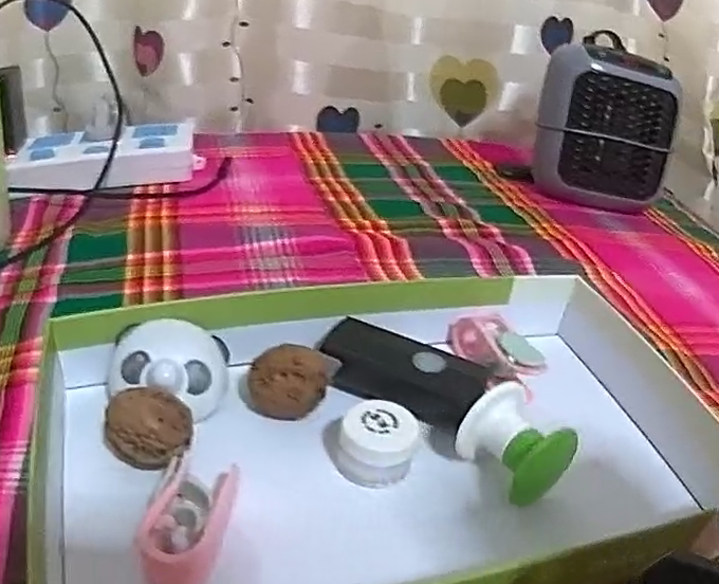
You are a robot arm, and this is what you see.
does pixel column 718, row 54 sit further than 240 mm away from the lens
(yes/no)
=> Yes.
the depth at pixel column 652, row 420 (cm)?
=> 25.7 cm.
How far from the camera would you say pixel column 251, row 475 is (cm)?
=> 21.9 cm.
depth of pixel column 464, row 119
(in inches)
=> 25.9 in.
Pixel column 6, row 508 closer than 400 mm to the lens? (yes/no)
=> Yes.
